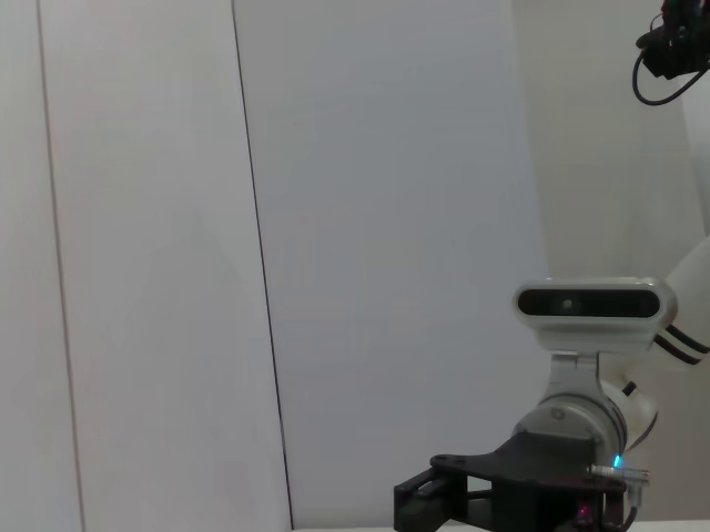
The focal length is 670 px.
### How far does the camera sit from the spot at pixel (214, 134)? [cm] Roughly is fine. Reply in plain English.
90 cm or so.

### Please identify which of the spot at pixel (262, 248) and the spot at pixel (173, 38) is nearest the camera. Reply in plain English.
The spot at pixel (173, 38) is closer.

### farther from camera: the spot at pixel (133, 143) or the spot at pixel (260, 73)? Reply in plain English.
The farther one is the spot at pixel (260, 73).

### Give me the depth of the spot at pixel (322, 350). [cm] Roughly is fine. Reply in plain English.
Somewhere near 94 cm.

